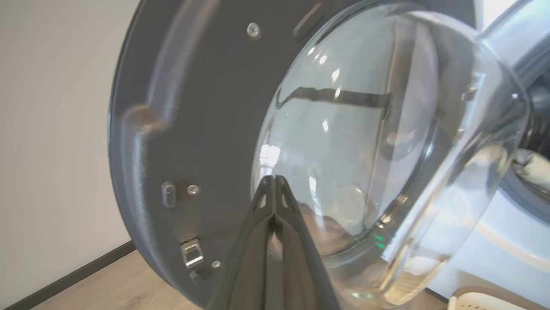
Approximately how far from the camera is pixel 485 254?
0.409 meters

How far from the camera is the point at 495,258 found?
1.296 ft
